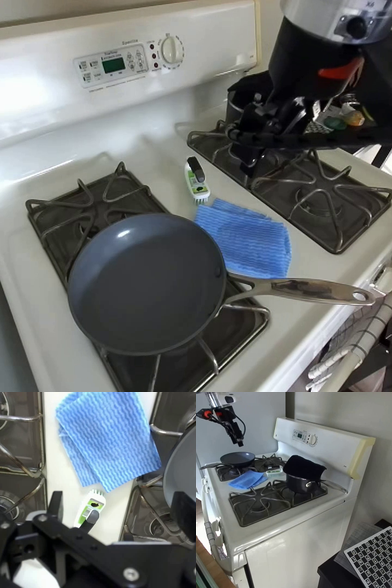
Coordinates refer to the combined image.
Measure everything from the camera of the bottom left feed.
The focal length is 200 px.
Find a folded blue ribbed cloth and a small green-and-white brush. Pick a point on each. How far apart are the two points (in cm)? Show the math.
Folded blue ribbed cloth: pixel (109, 438), depth: about 33.1 cm
Small green-and-white brush: pixel (89, 508), depth: about 37.4 cm
Gap in the image plane: about 12.4 cm
Depth gap = 37.4 - 33.1 = 4.3 cm
Straight-line distance = sqrt(gap in the image plane^2 + depth gap^2) = sqrt(12.4^2 + 4.3^2) = 13.1 cm
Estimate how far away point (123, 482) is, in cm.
36.2
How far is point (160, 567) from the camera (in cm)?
8.6
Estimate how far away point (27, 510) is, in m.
0.443
